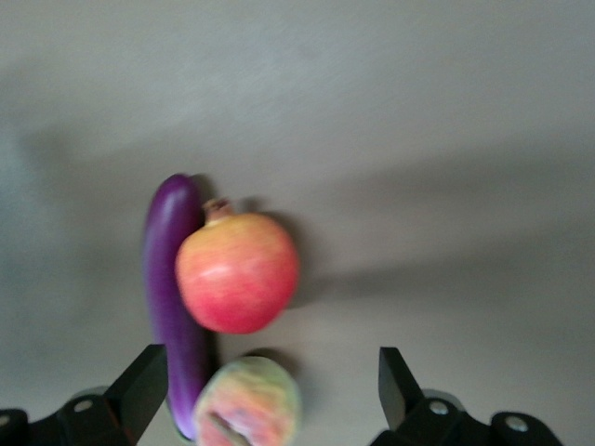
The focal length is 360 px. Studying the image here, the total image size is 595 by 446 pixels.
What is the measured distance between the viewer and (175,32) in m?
0.240

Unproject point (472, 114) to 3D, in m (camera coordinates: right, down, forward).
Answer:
(0.106, -0.068, 0.220)

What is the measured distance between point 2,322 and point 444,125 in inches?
16.47

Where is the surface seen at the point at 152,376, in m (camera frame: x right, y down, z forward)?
(-0.056, 0.057, 0.134)

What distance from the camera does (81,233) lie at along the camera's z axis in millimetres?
295

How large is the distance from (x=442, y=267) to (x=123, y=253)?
247 mm

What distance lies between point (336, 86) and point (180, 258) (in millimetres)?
145

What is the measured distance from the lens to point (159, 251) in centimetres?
24.2

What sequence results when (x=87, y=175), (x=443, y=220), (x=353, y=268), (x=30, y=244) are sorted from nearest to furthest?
(x=443, y=220) → (x=353, y=268) → (x=87, y=175) → (x=30, y=244)

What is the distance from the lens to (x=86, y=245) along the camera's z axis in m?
0.297

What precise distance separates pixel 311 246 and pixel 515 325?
0.151 m

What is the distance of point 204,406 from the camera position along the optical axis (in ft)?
0.813

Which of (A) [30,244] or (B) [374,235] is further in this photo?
(A) [30,244]

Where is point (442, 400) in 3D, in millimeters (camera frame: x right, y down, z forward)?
(42, 52, 106)

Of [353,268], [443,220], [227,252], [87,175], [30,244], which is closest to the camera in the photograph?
[227,252]

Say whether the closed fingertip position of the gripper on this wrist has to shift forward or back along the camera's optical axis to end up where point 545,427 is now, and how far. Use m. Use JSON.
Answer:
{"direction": "back", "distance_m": 0.069}

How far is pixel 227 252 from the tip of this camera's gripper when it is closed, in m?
0.067

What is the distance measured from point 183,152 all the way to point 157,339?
5.54 inches

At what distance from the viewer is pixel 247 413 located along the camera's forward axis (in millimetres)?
237

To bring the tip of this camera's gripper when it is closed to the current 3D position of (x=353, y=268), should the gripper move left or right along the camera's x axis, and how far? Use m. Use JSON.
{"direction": "right", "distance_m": 0.049}

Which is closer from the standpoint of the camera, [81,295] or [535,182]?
[535,182]

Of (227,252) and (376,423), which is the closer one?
(227,252)

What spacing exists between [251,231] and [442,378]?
0.183 metres

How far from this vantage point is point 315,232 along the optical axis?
0.257m

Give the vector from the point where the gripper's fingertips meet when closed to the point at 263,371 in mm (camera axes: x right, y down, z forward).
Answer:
(-15, 46, 95)

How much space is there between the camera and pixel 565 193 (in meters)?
0.221

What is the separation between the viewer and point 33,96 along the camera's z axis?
0.271m
